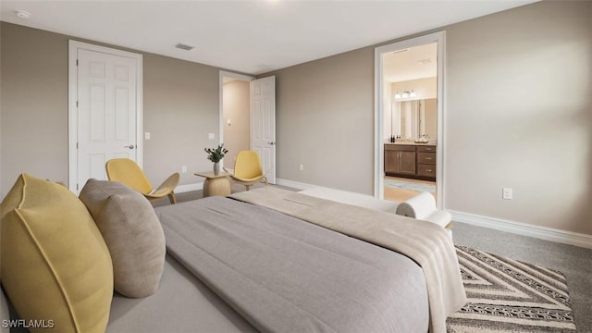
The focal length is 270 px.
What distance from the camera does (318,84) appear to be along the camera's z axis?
17.0 feet

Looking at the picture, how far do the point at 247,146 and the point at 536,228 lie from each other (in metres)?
5.95

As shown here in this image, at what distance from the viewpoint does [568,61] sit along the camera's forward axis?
2.79 metres

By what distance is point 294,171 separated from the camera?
18.9ft

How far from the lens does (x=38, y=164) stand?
3.75m

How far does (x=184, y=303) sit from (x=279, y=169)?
5.17 meters

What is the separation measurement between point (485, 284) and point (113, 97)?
528 cm

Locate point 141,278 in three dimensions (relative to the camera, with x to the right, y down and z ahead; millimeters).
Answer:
(-529, 386, 937)

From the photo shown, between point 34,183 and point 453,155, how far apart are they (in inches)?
157

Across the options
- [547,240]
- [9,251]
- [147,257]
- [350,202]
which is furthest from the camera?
[547,240]

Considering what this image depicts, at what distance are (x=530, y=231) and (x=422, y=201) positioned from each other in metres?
1.91

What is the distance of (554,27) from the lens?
2.86 meters

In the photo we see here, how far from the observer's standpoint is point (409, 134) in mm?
7668

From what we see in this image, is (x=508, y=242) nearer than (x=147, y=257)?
No

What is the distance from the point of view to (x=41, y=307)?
2.01ft

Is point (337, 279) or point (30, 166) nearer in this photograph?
point (337, 279)

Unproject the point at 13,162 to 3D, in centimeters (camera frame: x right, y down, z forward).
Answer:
(-369, -5, 356)

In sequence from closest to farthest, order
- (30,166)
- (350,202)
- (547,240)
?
(350,202) → (547,240) → (30,166)

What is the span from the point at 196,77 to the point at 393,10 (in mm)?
3771

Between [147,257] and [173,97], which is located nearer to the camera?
[147,257]

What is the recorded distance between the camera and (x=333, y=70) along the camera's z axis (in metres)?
4.91

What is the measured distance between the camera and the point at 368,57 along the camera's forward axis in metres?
4.39

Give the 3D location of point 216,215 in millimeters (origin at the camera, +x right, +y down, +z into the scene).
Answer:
(-503, 314, 1734)
